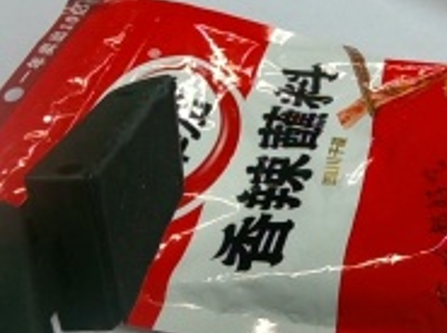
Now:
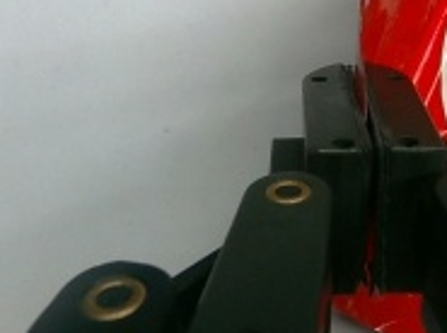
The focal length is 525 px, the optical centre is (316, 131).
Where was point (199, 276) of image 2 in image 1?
on the gripper
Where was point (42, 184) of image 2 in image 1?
out of view
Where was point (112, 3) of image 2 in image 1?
out of view
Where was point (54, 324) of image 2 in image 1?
on the gripper
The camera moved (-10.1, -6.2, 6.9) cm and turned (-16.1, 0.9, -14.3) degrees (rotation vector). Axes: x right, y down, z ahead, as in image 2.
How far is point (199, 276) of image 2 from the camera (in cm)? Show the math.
In image 1: it moves with the camera, so can't triangulate
Estimated depth ~ 7.1 cm
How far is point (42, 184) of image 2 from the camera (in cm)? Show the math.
In image 1: out of view, so can't triangulate
Estimated depth ~ 11.3 cm
